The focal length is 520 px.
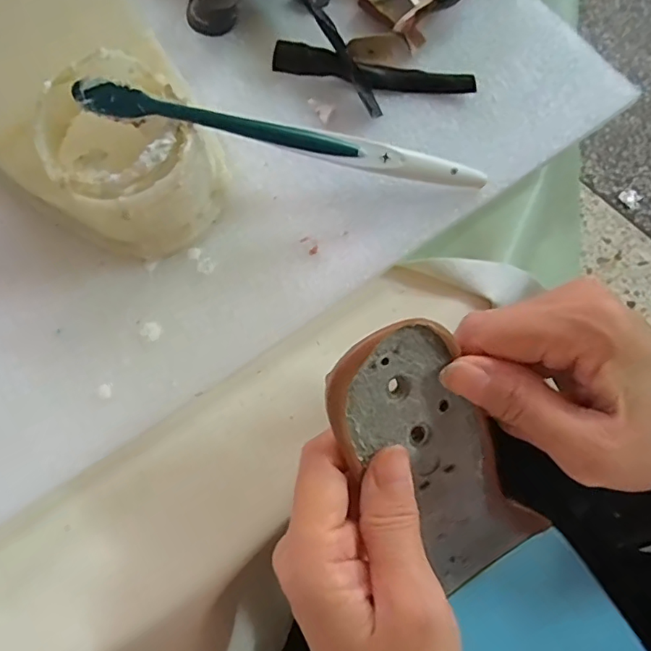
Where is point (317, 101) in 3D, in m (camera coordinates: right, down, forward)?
(-0.004, -0.121, 0.278)

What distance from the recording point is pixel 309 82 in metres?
0.281

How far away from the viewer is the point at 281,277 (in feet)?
0.820

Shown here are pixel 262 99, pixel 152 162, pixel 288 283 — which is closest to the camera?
pixel 152 162

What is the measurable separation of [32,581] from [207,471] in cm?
8.3

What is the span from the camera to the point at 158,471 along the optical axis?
23.2 centimetres

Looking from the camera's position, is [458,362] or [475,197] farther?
[475,197]

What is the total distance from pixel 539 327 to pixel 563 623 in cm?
18.5

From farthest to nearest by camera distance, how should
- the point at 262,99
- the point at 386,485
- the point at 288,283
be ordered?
the point at 262,99
the point at 288,283
the point at 386,485

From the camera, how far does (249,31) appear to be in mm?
298

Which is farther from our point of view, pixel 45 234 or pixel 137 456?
pixel 45 234

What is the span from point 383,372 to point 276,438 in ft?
0.265

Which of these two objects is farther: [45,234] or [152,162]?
[45,234]

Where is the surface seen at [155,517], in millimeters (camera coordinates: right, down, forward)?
(-75, 84, 227)

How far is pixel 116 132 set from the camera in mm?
249

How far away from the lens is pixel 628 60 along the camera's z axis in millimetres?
1124

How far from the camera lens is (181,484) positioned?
231 millimetres

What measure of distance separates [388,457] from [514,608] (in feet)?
0.499

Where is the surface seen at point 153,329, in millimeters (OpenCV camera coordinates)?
(-82, 2, 246)

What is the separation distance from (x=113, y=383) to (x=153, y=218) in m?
0.078

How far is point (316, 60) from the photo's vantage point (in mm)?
278

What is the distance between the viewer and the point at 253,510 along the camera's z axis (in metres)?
0.231

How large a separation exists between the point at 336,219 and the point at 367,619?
17.6 cm
